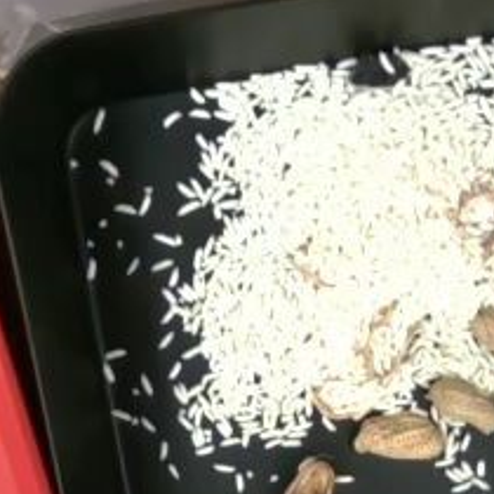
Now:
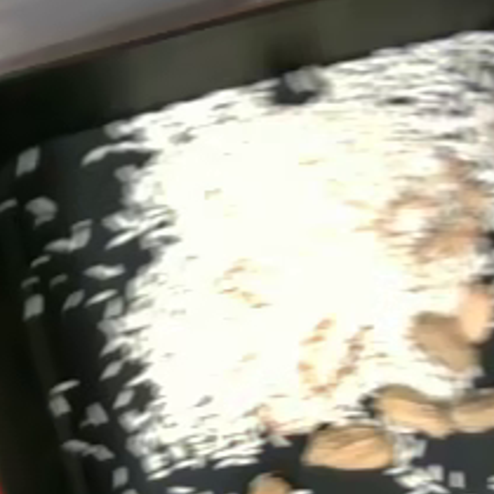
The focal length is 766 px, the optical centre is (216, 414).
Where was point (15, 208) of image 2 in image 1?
[78, 169]
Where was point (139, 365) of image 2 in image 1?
[193, 339]
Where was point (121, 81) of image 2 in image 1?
[201, 46]
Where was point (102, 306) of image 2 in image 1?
[163, 276]
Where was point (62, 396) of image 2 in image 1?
[108, 364]
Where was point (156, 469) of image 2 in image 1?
[201, 445]
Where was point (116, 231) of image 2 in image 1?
[181, 200]
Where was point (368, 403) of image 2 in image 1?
[420, 393]
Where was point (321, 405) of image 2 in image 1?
[374, 392]
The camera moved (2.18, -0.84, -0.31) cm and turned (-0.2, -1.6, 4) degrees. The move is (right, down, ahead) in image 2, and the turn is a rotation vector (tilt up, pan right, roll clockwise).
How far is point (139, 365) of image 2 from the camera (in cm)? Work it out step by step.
Match in image 1: (193, 339)
Lens distortion: small
With the camera's turn undone = (193, 339) rotated by (0.2, 1.6, -4) degrees = (209, 337)
Parallax in x = 209 - 139 = 70 px
Pixels from centre = 209 - 216 = -7 px
Depth = (focal length · move right - pixels from centre · move ahead) / parallax = (766 · 2.18 - (-7) · (-0.31)) / 70 = (1669.88 - 2.17) / 70 = 1667.71 / 70 = 23.8 cm
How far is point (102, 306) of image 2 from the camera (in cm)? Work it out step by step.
Match in image 1: (163, 276)
Lens distortion: small
With the camera's turn undone = (163, 276) rotated by (0.2, 1.6, -4) degrees = (175, 277)
Parallax in x = 175 - 102 = 73 px
Pixels from centre = 175 - 216 = -41 px
Depth = (focal length · move right - pixels from centre · move ahead) / parallax = (766 · 2.18 - (-41) · (-0.31)) / 73 = (1669.88 - 12.71) / 73 = 1657.17 / 73 = 22.7 cm
